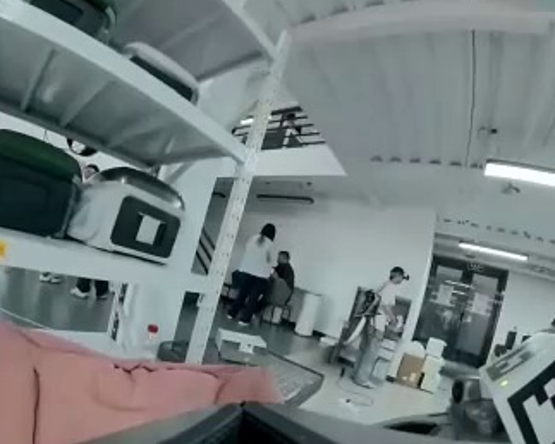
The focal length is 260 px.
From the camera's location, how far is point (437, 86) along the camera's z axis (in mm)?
1983

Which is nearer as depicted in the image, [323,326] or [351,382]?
[351,382]

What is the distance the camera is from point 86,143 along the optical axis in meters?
0.88

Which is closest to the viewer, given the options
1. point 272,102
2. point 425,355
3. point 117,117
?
point 117,117

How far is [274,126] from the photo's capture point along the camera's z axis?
15.513ft

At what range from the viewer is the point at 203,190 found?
1190 millimetres

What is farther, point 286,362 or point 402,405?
point 402,405

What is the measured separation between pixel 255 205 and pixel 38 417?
500.3 centimetres

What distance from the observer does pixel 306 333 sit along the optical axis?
3868mm

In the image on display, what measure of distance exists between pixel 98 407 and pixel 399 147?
11.158 feet

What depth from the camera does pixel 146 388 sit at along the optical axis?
15.26 inches

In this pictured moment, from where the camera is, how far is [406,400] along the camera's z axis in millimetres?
2774

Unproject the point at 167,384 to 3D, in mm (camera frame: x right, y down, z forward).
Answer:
(-213, 319, 417)

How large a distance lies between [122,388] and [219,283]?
0.43 meters

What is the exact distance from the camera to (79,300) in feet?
7.30

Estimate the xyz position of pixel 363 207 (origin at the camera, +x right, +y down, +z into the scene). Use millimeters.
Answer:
(1467, -268, 4467)

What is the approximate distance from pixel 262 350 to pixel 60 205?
1.10 m

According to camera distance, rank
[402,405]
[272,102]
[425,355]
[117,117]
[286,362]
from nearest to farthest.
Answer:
[117,117] < [272,102] < [286,362] < [402,405] < [425,355]

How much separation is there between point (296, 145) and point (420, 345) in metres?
3.69

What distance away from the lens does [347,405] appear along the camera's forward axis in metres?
2.28

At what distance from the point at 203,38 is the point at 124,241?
799 millimetres

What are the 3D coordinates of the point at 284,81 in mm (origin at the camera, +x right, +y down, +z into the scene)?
(79, -1162, 2096)

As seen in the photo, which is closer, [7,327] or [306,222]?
[7,327]
